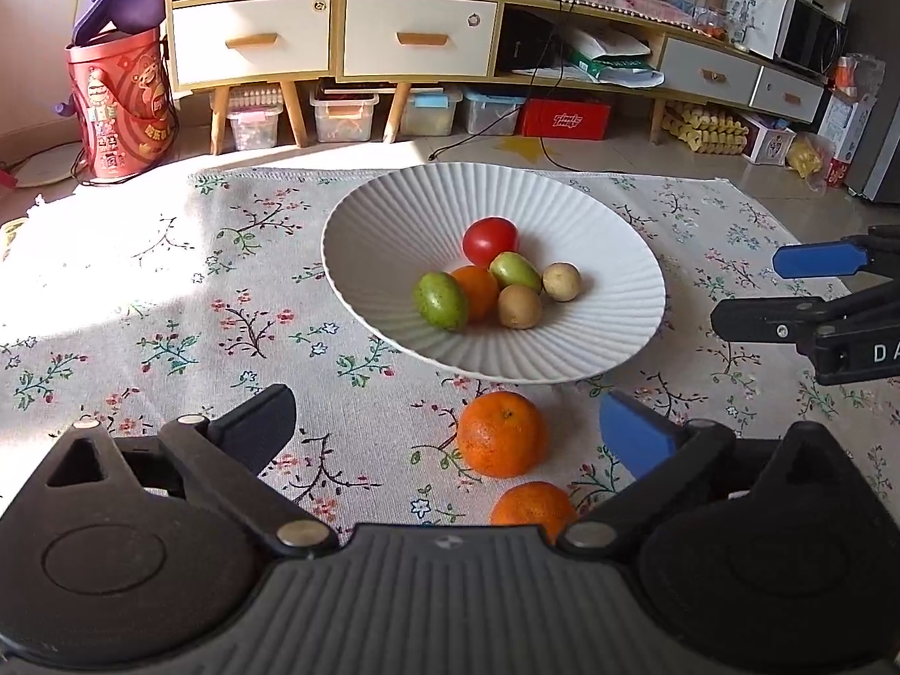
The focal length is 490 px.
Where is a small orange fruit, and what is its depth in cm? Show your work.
Pixel: (477, 291)
Edge pixels: (470, 265), (489, 318)
Span in pixels = √((489 - 470)² + (318 - 265)²) = 56 px
Physical span ≈ 3.3 cm
Distance = focal length × physical span / span in pixels = 490 × 3.3 / 56 = 28.9 cm
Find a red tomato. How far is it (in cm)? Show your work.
Pixel: (490, 240)
Edge pixels: (464, 255), (514, 225)
Span in pixels = √((514 - 464)² + (255 - 225)²) = 58 px
Physical span ≈ 3.9 cm
Distance = focal length × physical span / span in pixels = 490 × 3.9 / 58 = 32.9 cm
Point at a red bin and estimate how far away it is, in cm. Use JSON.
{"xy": [123, 108], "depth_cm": 91.4}
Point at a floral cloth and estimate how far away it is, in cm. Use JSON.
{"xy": [137, 304], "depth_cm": 26.7}
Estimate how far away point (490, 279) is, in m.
0.284
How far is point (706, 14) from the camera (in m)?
1.325
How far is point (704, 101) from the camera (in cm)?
138.3
